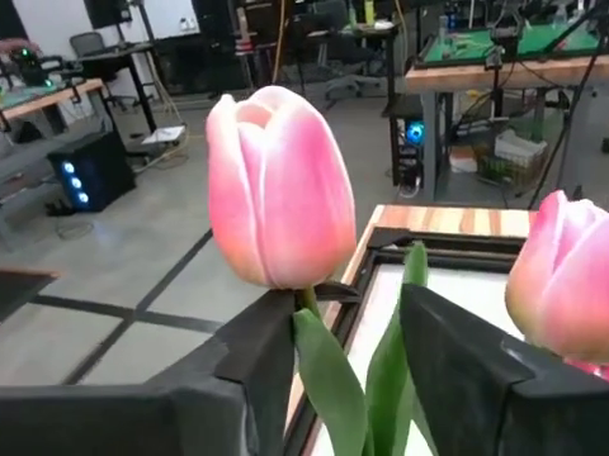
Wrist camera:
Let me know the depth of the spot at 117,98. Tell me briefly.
Estimated at 460 cm.
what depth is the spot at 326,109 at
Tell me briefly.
Roughly 431 cm.
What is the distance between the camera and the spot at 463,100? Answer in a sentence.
It's 232 cm away.
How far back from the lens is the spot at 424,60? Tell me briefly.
Looks like 184 cm.
